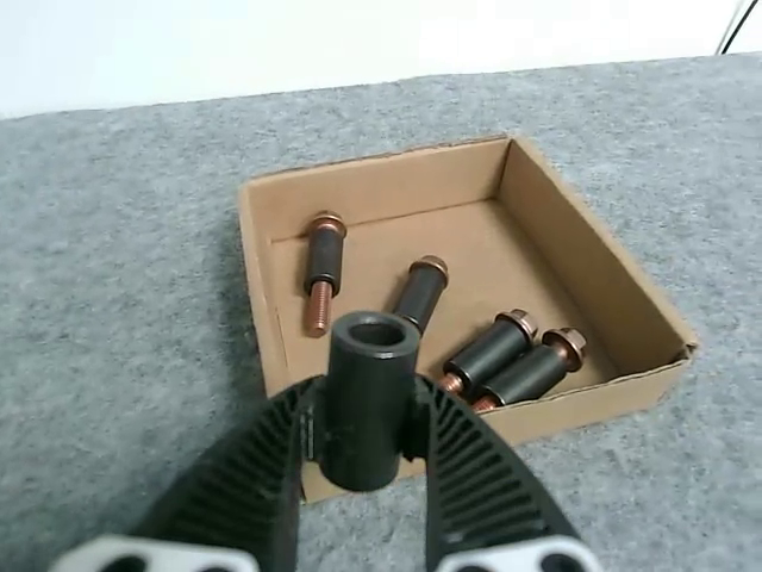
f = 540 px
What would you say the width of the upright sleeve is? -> 2.1 cm
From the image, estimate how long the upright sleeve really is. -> 4.0 cm
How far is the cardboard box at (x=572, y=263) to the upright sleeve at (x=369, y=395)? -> 17.6 cm
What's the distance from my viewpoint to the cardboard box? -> 25.9 cm
